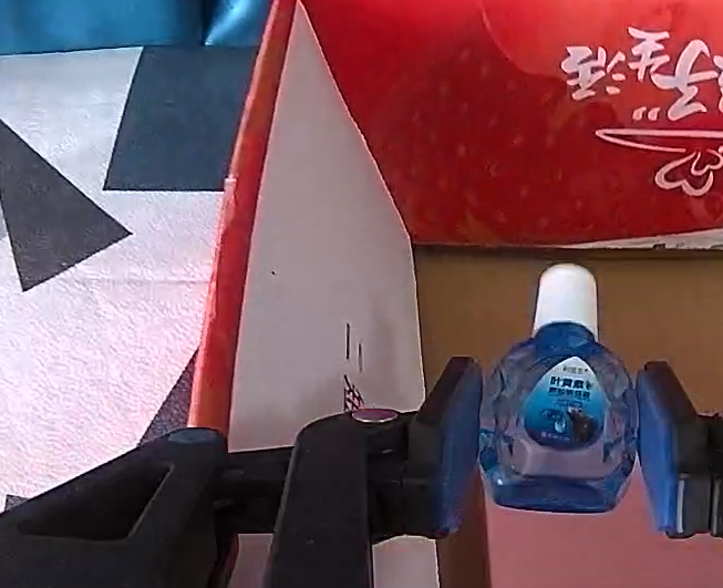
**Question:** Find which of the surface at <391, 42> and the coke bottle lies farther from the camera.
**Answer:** not in frame

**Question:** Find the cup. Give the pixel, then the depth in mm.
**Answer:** not in frame

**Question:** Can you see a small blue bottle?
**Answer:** yep

